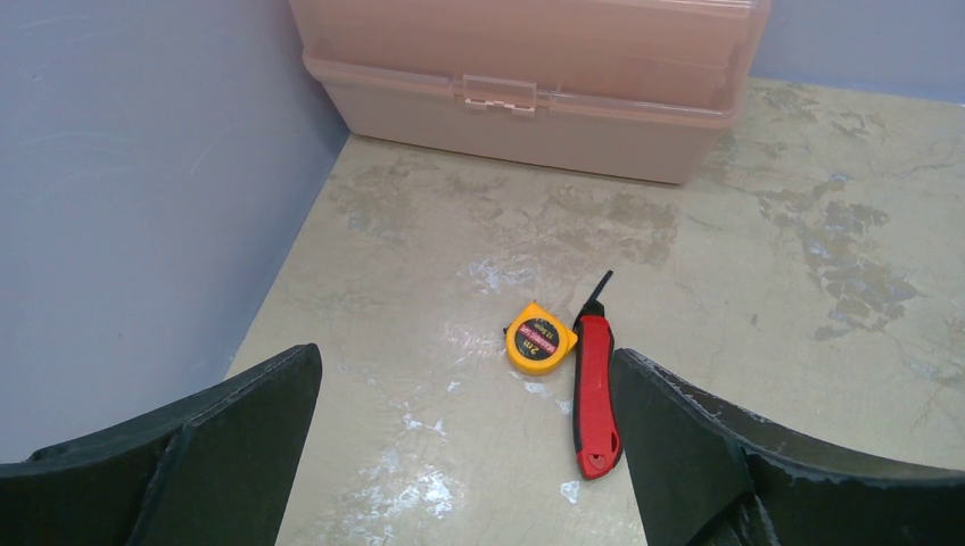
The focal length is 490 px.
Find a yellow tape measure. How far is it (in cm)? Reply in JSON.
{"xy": [541, 340], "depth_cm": 44.4}
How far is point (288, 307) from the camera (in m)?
0.500
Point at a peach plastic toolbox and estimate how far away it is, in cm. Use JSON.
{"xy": [591, 85], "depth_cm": 43.6}
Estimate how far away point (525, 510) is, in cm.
40.0
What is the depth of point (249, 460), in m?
0.103
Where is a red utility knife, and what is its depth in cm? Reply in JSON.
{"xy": [598, 444], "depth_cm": 39.9}
